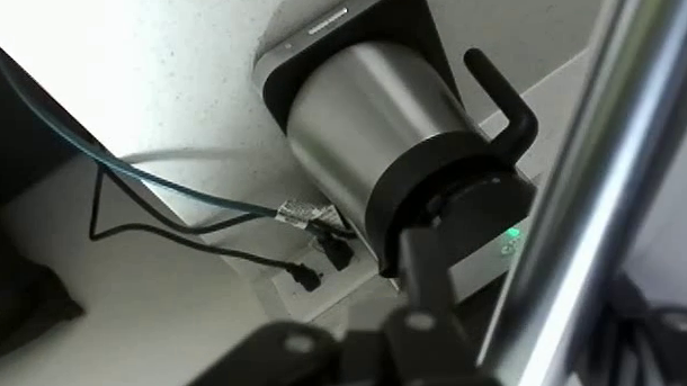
Q: I want to know how far the bar handle at pixel (x=626, y=131) is from the camera.
A: approx. 11.4 centimeters
Q: How far off is the surface at (x=101, y=261) from whoever took this picture?
A: approx. 108.7 centimeters
Q: Tell me which of the surface at (x=258, y=250) and the surface at (x=313, y=46) is more distant from the lens.
A: the surface at (x=258, y=250)
Q: For my depth test, please say which of the surface at (x=455, y=188) and the surface at (x=278, y=274) is the farther object.
A: the surface at (x=278, y=274)
Q: What's the camera depth reading for the surface at (x=109, y=310)?
A: approx. 104.2 centimeters
Q: Need depth of the surface at (x=286, y=125) from the camera.
A: approx. 75.4 centimeters
